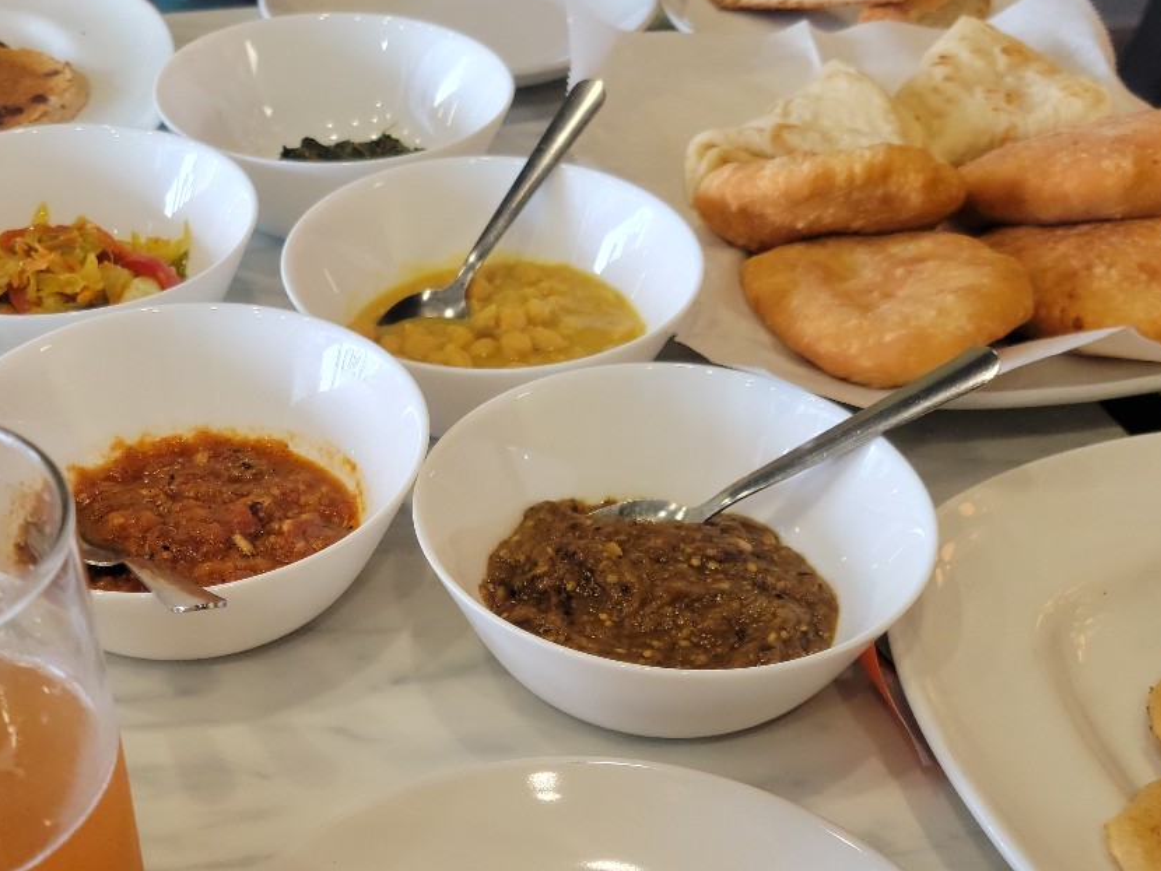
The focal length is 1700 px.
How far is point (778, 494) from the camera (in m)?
0.500
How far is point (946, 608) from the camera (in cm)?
47.5
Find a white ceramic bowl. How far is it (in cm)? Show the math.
Location: (687, 469)
Opposite edges: (414, 490), (935, 557)
Apparent size = √((935 − 414)² + (557 − 490)²) = 525 px
True size ≈ 15.1 cm
Distance from the camera = focal length × true size / apparent size = 1700 × 15.1 / 525 = 48.9 cm
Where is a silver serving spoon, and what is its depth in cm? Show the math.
Location: (830, 439)
Opposite edges: (590, 515), (1002, 364)
Apparent size = √((1002 − 590)² + (515 − 364)²) = 439 px
True size ≈ 12.4 cm
Distance from the camera = focal length × true size / apparent size = 1700 × 12.4 / 439 = 48.0 cm
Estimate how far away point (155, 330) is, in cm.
51.6
